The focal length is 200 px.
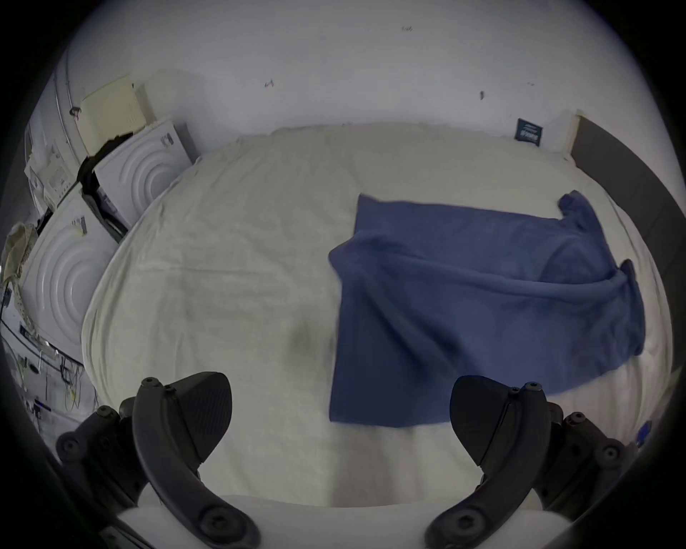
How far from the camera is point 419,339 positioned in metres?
0.18

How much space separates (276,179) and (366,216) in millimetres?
254

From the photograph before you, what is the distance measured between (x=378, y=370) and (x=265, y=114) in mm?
1151

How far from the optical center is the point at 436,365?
0.16 m

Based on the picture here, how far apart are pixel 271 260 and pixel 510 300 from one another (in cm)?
30.3

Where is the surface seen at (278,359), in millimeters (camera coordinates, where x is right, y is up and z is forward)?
(-65, -85, 188)

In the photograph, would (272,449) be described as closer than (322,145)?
Yes

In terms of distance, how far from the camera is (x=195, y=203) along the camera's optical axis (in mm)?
421

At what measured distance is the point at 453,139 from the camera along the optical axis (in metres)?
0.49

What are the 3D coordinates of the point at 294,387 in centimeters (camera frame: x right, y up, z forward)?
(-4.6, -10.6, 17.1)

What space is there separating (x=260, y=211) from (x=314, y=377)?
294mm

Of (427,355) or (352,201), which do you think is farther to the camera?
(352,201)

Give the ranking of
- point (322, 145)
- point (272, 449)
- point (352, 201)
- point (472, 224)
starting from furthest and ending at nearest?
point (322, 145) → point (352, 201) → point (472, 224) → point (272, 449)

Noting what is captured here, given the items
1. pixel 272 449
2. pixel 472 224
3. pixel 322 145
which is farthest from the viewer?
pixel 322 145

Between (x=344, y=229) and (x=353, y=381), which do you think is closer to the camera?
(x=353, y=381)

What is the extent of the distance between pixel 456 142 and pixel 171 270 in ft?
2.63

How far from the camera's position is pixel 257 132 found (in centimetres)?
84.4

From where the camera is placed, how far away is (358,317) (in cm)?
20.2

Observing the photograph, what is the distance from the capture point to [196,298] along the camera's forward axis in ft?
0.80

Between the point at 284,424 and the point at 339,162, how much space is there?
472mm

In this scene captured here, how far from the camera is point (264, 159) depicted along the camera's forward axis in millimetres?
504

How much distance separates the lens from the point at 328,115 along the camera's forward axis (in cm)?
75.5

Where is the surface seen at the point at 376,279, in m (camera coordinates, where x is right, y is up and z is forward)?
(0.037, -0.004, 0.223)
